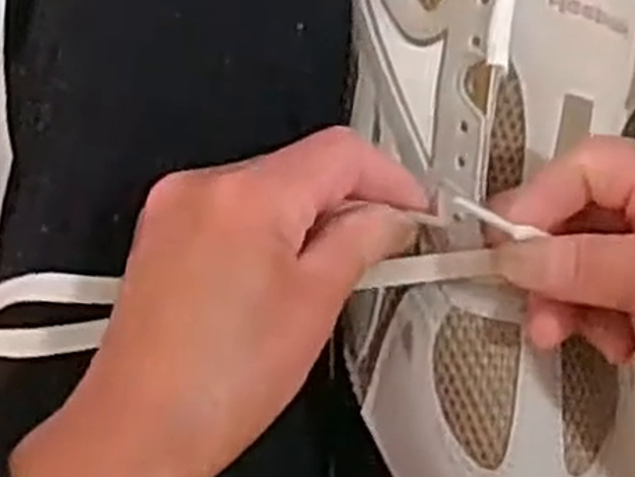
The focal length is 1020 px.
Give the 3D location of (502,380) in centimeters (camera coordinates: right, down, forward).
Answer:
(5.8, 4.4, 31.4)

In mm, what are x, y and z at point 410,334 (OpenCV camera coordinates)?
(31, 31, 330)

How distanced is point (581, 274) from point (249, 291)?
3.60 inches

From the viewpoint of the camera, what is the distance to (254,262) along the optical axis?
0.883 feet

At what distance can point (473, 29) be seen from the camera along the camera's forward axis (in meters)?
0.300

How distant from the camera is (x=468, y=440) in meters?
0.317

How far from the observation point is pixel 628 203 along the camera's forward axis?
0.277 m

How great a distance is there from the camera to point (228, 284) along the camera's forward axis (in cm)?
26.6

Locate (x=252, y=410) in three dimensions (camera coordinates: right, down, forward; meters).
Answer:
(-0.016, 0.045, 0.269)

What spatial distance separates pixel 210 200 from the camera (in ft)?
0.877

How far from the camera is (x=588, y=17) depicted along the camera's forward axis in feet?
1.075

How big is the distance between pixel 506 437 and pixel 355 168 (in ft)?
0.317

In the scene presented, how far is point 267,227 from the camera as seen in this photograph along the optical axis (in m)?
0.271

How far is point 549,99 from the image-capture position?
320 millimetres

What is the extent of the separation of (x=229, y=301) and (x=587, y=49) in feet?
0.487
